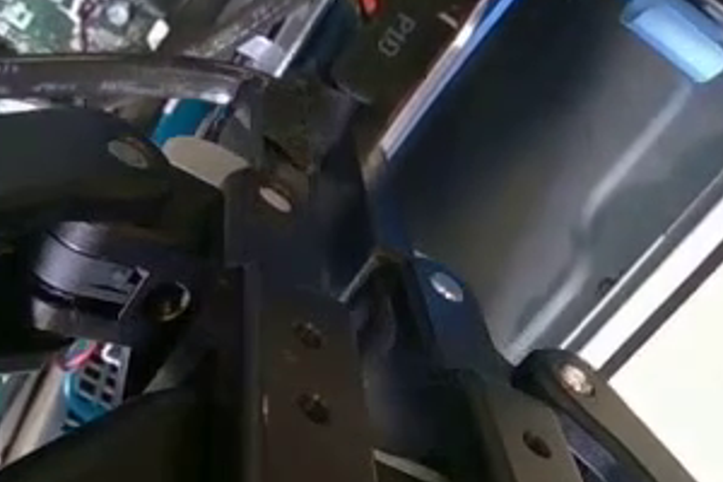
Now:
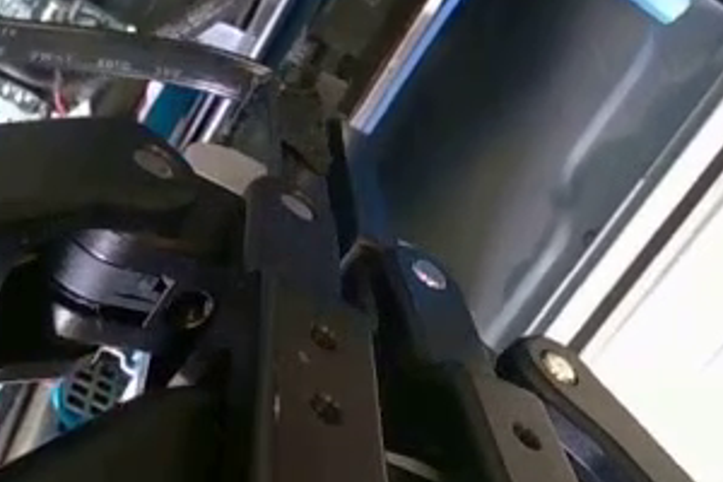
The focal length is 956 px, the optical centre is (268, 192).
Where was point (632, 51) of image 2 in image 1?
[665, 95]
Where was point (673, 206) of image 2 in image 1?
[692, 267]
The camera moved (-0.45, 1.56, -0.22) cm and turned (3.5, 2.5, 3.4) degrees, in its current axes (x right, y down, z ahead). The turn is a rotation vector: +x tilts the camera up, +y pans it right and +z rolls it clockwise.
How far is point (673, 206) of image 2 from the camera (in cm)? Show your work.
In image 1: (692, 267)
Lens distortion: small
Corrected for the turn = (692, 267) rotated by (-3.5, -2.5, -3.4) degrees = (651, 300)
Parallax in y = 300 − 206 = 94 px
Pixels from centre = 300 − 192 = 108 px
Depth = (focal length × move down − pixels from centre × move ahead) ÷ parallax = (956 × 1.56 − 108 × (-0.22)) ÷ 94 = (1491.36 − (-23.76)) ÷ 94 = 1515.12 ÷ 94 = 16.1 cm
